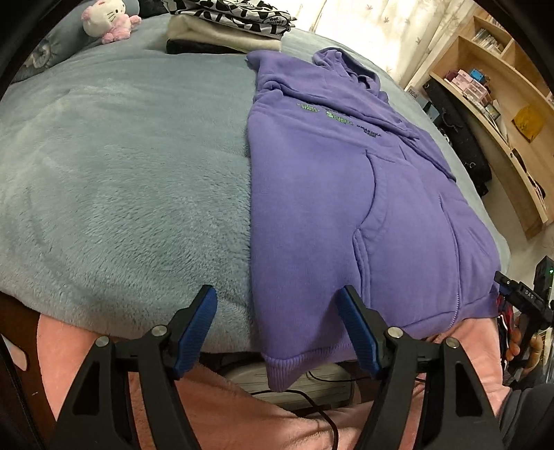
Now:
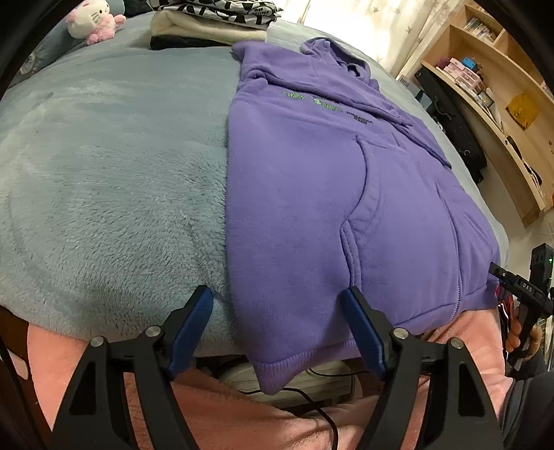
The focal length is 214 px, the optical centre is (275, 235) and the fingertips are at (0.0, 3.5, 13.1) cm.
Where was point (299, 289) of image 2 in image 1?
[316, 289]
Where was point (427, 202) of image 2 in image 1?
[430, 214]
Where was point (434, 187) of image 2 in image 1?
[437, 200]
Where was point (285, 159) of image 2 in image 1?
[303, 170]
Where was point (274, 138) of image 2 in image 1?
[292, 151]
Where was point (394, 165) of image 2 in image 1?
[401, 179]
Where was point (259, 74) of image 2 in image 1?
[275, 85]
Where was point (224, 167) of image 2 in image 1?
[247, 175]
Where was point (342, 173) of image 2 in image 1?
[353, 185]
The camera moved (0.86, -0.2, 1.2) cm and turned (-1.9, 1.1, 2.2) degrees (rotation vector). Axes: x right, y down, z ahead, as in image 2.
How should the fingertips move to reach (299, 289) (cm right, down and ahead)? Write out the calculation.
Same point in image 1: (316, 289)
Lens distortion: too large to triangulate
Depth by eye ≈ 10.4 cm
Right of the camera = (x − centre x) × depth / focal length = (299 − 275) × 10.4 / 214 = 1.2 cm
Down from the camera = (y − centre y) × depth / focal length = (289 − 235) × 10.4 / 214 = 2.6 cm
From the fingertips = (right, down, depth) − fingertips = (1.2, 2.6, 10.4) − (0.0, 3.5, 13.1) = (1.2, -0.9, -2.7) cm
Between the fingers? maybe
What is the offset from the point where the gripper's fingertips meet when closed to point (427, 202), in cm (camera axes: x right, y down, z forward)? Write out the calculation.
Same point in image 1: (430, 214)
Lens distortion: too large to triangulate
Depth by eye ≈ 17.1 cm
Right of the camera ≈ 15.0 cm
Down from the camera ≈ -3.3 cm
From the fingertips = (right, down, depth) − fingertips = (15.0, -3.3, 17.1) − (0.0, 3.5, 13.1) = (15.0, -6.8, 4.0) cm
Between the fingers? no
